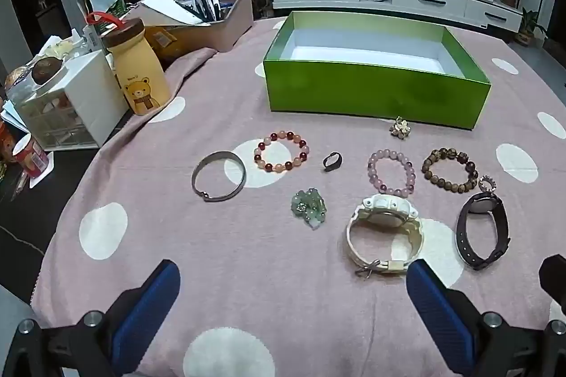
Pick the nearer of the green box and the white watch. From the camera's viewpoint, the closer of the green box and the white watch is the white watch.
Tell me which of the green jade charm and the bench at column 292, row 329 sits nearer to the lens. Comparing how far the green jade charm and the bench are from the camera, the nearer is the bench.
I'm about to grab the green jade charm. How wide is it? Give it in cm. The real-world width of the green jade charm is close to 3.6 cm.
